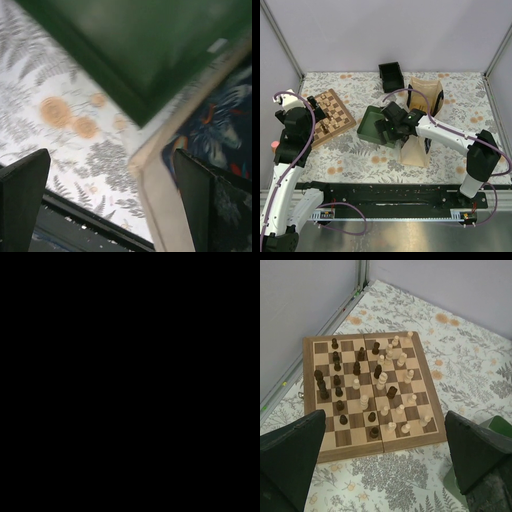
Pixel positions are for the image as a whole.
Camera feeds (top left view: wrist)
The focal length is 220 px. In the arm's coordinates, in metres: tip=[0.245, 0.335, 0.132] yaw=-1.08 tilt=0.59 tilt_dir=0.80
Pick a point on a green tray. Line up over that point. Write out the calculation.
Green tray: at (156, 38)
Spot straight below the gripper: (131, 113)
Gap right in the image ≈ 0.025 m
Gap up in the image ≈ 0.080 m
Image right, in the arm's axes = (cos(yaw), sin(yaw)) = (cos(-1.08), sin(-1.08)) = (0.471, -0.882)
Image up, in the arm's axes = (-sin(yaw), cos(yaw)) = (0.882, 0.471)
Move = gap right * image right + gap up * image up = 0.025 * (0.471, -0.882) + 0.080 * (0.882, 0.471) = (0.082, 0.016) m
Target = tip + move = (0.245, 0.335) + (0.082, 0.016) = (0.327, 0.351) m
Length of the move = sqrt(0.082^2 + 0.016^2) = 0.084 m
Lined up before the move (within 0.02 m)? 0.084 >= 0.02, so no
